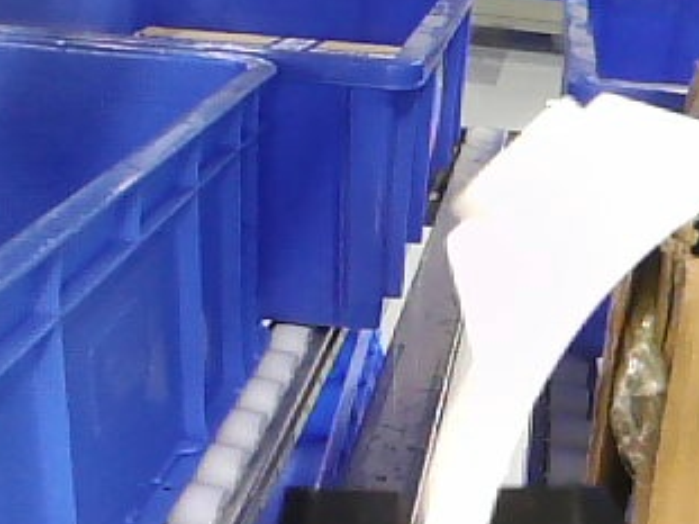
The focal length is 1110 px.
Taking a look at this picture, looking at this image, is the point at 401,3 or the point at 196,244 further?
the point at 401,3

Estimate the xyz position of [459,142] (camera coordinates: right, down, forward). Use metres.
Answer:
(0.093, -0.099, 0.926)

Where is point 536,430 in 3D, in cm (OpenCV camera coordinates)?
(10.1, 9.1, 59.2)

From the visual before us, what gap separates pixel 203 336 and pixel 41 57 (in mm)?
188

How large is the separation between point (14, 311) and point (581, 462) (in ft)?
1.044

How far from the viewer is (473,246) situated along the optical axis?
0.390ft

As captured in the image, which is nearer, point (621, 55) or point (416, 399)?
point (416, 399)

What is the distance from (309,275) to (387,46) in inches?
16.02

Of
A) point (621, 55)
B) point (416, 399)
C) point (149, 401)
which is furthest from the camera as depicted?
point (621, 55)

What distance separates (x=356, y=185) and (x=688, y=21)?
450 mm

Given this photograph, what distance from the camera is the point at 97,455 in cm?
41.1

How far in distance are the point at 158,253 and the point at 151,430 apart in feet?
0.251

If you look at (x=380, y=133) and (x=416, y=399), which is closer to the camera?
(x=416, y=399)

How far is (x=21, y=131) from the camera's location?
0.612 metres

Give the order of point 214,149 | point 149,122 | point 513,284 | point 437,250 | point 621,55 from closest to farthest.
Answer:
point 513,284 < point 214,149 < point 149,122 < point 437,250 < point 621,55

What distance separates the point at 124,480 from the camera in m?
0.446

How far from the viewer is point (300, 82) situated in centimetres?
59.1

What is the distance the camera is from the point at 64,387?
1.181 feet

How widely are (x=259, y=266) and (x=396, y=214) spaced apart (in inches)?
3.32

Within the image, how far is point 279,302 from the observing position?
2.123ft

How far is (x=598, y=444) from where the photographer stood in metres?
0.332

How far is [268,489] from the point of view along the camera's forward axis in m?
0.550

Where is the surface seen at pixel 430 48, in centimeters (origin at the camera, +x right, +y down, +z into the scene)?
(4.6, -11.9, 62.0)
